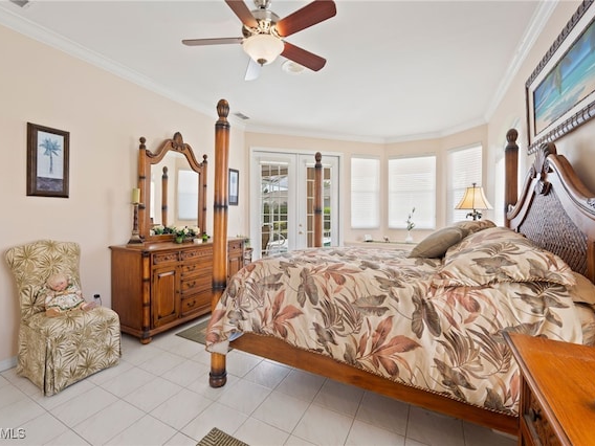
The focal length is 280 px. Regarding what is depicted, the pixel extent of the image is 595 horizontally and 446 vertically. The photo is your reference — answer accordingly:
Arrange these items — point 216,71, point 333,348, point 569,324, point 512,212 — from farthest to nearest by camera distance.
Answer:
point 216,71 > point 512,212 > point 333,348 > point 569,324

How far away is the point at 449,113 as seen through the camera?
4182 millimetres

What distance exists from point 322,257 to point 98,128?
253 cm

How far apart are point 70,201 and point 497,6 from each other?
3829mm

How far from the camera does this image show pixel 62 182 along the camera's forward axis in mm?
2471

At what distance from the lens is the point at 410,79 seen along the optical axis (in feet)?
10.4

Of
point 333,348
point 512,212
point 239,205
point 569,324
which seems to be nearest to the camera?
point 569,324

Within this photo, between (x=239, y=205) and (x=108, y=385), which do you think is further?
(x=239, y=205)

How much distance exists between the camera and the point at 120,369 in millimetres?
2205

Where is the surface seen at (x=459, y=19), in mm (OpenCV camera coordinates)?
(1249, -1581, 2245)

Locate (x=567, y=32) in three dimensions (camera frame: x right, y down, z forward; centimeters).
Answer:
(166, -117, 181)

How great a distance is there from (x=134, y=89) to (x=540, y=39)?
3785 millimetres

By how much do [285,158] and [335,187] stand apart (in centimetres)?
108

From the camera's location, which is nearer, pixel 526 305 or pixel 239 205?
pixel 526 305

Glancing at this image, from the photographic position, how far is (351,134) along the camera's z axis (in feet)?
17.2

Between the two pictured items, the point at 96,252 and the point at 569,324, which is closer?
the point at 569,324

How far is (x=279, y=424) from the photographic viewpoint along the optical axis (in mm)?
1682

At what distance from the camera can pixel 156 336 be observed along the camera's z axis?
2.80 metres

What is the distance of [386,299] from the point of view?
59.4 inches

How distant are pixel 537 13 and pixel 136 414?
12.9 feet

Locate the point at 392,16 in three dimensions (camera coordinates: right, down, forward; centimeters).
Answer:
(71, -157, 217)

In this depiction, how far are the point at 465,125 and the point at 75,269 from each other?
17.7ft

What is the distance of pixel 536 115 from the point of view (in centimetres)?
232
